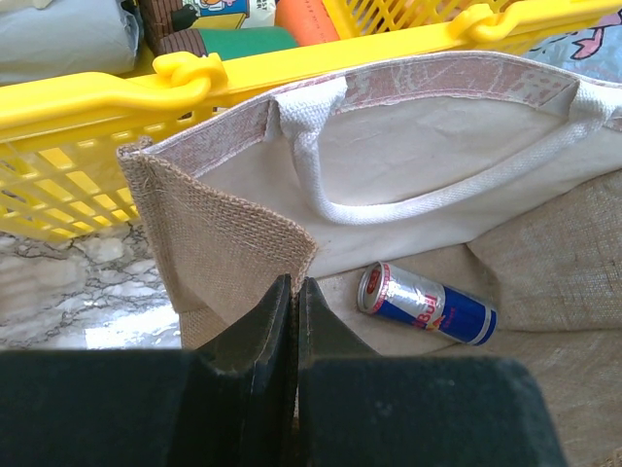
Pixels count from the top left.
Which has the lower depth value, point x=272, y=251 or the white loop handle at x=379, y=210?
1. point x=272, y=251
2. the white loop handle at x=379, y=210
1. point x=272, y=251
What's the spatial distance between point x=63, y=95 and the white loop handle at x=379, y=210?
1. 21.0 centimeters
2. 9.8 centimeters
1. 21.0 centimeters
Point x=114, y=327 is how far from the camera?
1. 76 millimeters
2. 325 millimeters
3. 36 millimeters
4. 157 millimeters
2. 325 millimeters
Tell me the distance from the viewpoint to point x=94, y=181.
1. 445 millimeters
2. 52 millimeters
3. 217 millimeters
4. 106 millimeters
3. 217 millimeters
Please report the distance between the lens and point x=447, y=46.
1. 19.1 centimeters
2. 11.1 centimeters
1. 19.1 centimeters
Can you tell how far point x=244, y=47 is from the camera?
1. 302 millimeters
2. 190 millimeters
1. 302 millimeters
